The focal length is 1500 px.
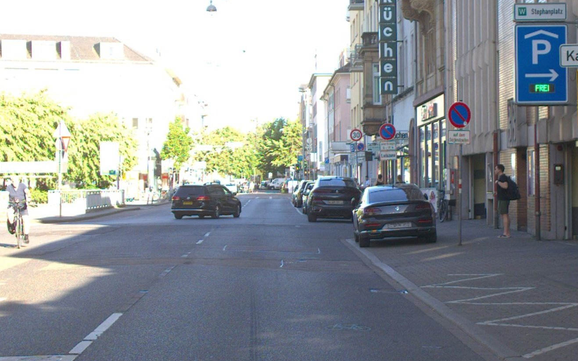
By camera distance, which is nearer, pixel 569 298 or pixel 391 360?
pixel 391 360

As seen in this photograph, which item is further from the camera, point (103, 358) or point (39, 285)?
point (39, 285)

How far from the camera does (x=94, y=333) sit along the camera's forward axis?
48.9 ft

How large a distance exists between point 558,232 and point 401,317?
1718 centimetres

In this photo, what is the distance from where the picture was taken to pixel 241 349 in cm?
1385

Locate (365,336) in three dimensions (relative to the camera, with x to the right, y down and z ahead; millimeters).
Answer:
(778, 1566, 15173)

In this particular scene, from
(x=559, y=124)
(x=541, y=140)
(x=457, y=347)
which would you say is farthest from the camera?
(x=541, y=140)

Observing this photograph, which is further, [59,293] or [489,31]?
[489,31]

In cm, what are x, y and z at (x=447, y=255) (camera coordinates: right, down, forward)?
(316, 148, 2994)

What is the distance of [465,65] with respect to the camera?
50762 millimetres

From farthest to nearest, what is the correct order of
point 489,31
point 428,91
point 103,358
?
point 428,91
point 489,31
point 103,358

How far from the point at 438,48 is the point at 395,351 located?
4506 cm

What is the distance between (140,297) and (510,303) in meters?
4.71

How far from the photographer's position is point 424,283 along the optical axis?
907 inches

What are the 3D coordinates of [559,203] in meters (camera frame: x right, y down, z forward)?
(6.07, 0.51, 33.78)

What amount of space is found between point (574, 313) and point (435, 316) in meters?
1.67

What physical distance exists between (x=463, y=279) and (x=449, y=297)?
3236 mm

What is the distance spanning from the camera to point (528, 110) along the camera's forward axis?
3641 cm

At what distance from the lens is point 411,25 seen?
69755mm

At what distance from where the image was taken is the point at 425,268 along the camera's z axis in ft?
87.1

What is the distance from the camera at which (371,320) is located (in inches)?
667

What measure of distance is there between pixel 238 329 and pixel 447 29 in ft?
133

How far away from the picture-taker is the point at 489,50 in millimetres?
44102
